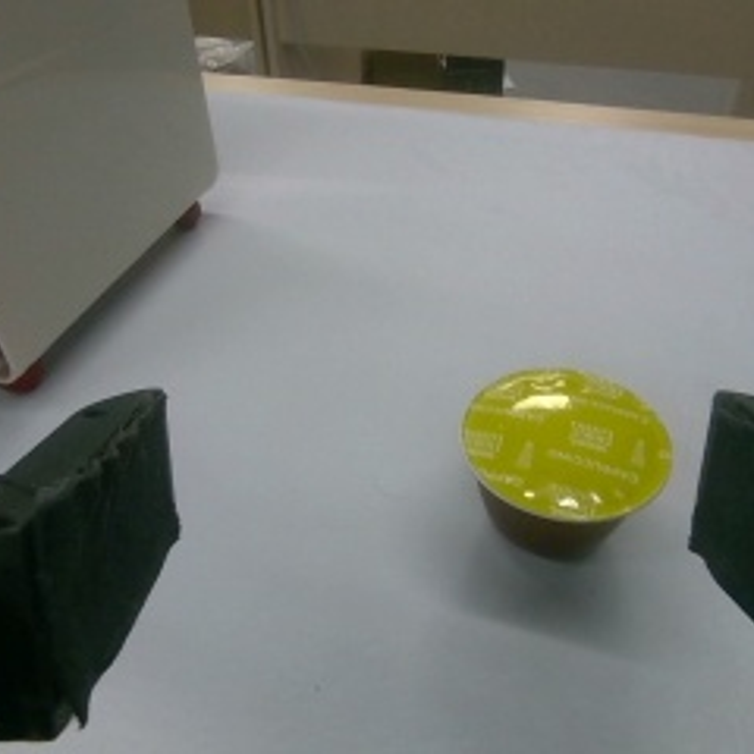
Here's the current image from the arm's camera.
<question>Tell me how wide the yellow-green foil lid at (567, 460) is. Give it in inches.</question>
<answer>I'd estimate 2.0 inches.</answer>
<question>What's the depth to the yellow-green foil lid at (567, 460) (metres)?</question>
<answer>Around 0.167 metres.</answer>
